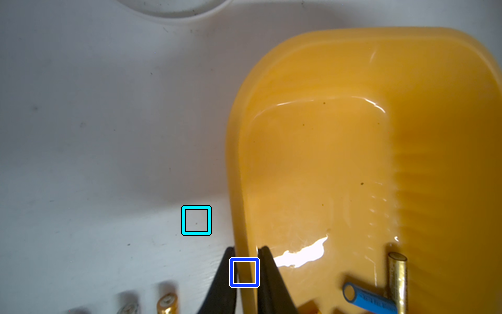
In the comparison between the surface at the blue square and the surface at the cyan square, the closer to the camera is the surface at the blue square.
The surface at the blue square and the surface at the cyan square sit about seven centimetres from each other.
